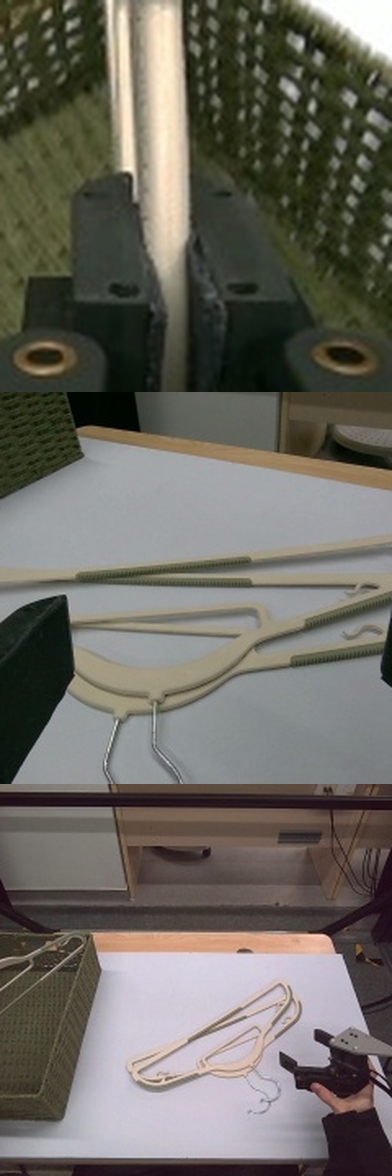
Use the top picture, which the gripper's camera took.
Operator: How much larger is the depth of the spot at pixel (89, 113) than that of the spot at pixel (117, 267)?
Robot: 0.297 meters.
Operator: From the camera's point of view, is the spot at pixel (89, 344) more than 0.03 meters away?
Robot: Yes.
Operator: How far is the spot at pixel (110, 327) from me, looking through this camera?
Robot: 0.080 meters.
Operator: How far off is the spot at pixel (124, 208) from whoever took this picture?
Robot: 0.105 meters.
